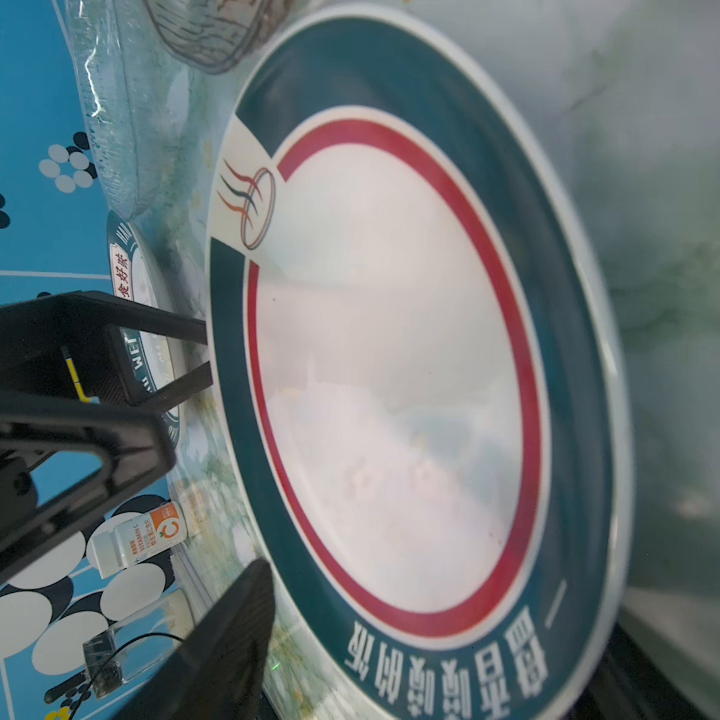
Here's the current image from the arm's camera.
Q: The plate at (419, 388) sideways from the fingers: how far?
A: right 0.7 centimetres
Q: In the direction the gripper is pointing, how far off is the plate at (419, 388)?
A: 3.3 centimetres
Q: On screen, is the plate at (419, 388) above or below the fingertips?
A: above
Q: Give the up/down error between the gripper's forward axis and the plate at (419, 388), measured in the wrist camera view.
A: up 3.0 centimetres
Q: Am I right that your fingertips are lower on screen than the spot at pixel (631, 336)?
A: yes
